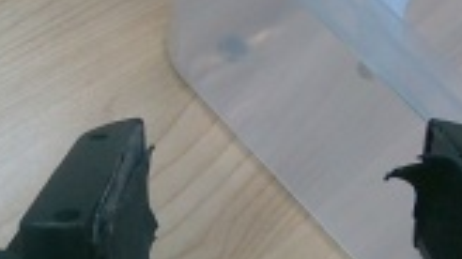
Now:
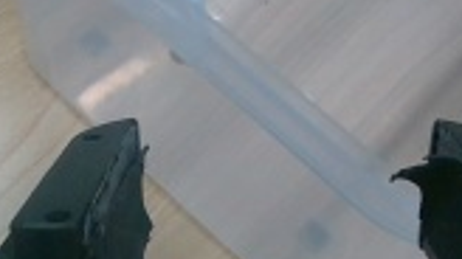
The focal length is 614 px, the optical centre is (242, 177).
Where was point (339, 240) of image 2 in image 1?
out of view
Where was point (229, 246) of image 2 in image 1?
out of view
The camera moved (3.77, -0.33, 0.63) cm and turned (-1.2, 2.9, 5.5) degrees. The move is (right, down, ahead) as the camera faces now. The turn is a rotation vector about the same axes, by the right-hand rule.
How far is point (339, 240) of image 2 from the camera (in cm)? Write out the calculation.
In image 1: out of view, so can't triangulate
Depth ≈ 17.6 cm
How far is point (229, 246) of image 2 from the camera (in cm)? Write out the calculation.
In image 1: out of view, so can't triangulate
Depth ≈ 22.5 cm
